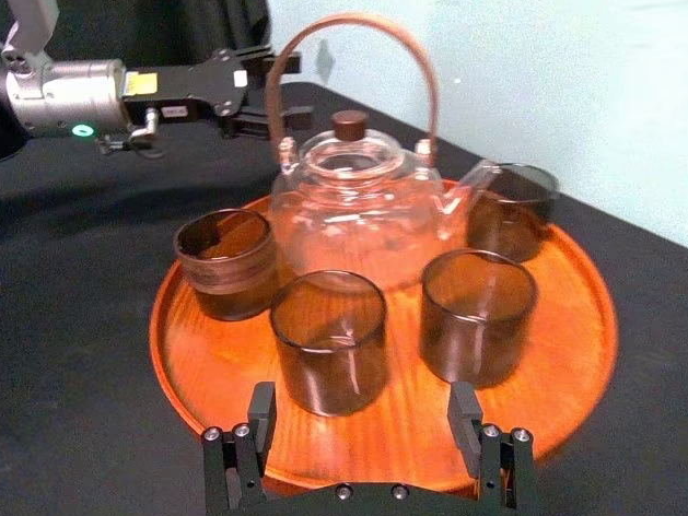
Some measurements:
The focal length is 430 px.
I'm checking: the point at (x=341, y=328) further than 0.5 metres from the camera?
No.
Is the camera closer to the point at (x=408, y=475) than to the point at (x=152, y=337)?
Yes.
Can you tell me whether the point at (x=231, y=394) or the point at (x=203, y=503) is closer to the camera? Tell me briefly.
That would be the point at (x=203, y=503).
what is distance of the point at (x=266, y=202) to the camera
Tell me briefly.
About 0.446 metres from the camera.
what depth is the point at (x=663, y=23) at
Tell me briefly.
I'd estimate 0.337 metres.
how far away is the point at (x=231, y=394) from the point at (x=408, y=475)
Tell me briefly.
That's roughly 0.118 metres.
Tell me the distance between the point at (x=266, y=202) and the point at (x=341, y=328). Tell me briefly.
0.200 metres
